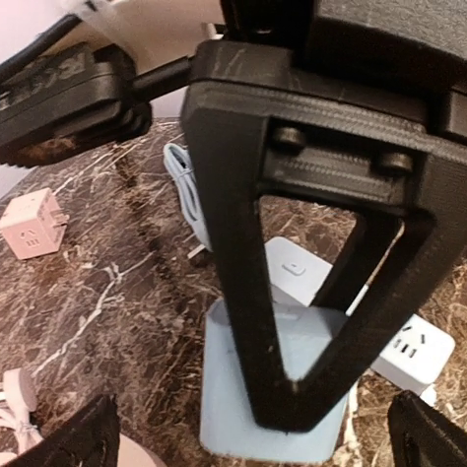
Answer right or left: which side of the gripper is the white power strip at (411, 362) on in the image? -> right
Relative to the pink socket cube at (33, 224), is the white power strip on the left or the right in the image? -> right
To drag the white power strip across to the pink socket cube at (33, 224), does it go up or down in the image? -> up
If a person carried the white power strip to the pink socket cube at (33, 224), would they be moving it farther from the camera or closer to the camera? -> farther
